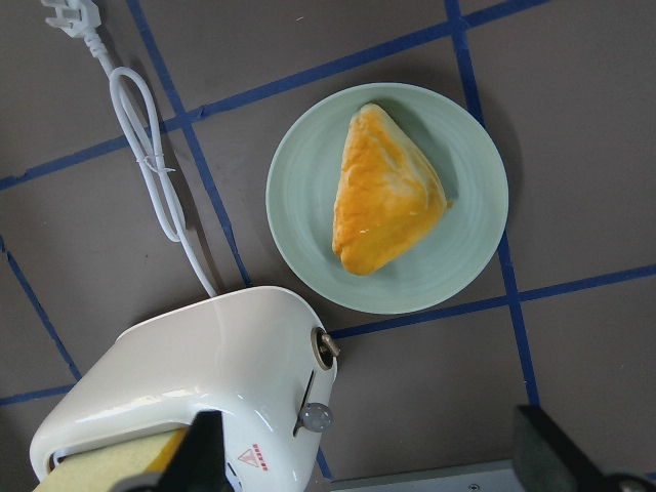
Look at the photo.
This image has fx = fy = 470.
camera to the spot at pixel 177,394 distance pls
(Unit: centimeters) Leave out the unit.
32.8
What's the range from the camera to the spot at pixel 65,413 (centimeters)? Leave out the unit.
36.8
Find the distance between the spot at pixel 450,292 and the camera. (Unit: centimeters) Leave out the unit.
41.1
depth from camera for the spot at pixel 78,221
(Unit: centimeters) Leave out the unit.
46.6
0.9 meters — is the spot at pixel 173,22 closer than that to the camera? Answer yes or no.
yes
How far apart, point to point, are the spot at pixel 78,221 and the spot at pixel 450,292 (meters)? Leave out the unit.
0.363
